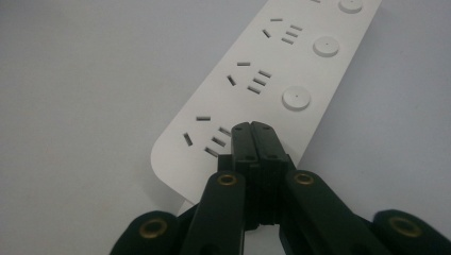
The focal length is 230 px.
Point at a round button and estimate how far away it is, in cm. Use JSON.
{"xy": [296, 95], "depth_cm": 12.2}
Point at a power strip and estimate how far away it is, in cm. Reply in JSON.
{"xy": [269, 85], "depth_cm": 12.8}
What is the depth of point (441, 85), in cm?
15.8
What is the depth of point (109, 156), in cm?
14.9
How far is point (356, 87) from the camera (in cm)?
16.1
